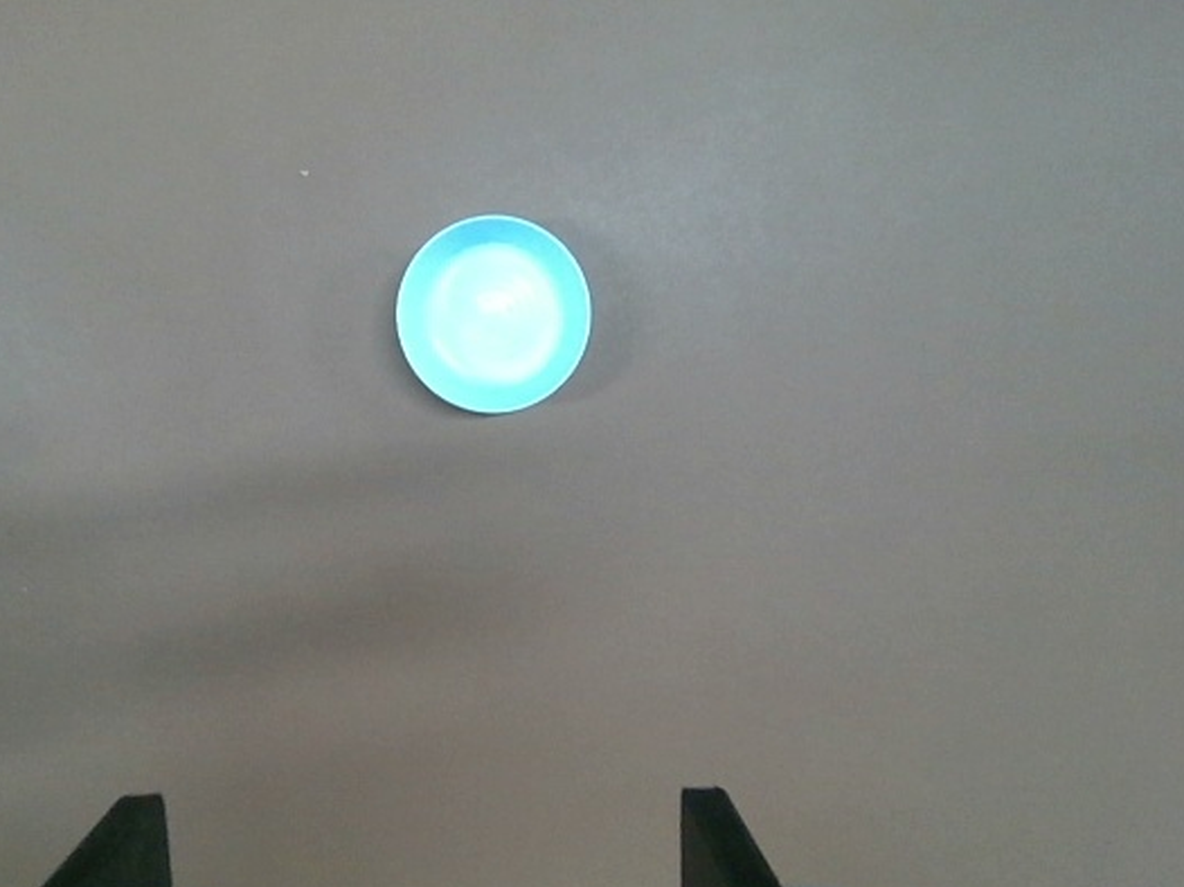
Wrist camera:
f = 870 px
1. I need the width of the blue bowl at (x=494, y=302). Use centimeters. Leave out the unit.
12.2
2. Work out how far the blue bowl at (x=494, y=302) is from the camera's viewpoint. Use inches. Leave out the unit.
22.3
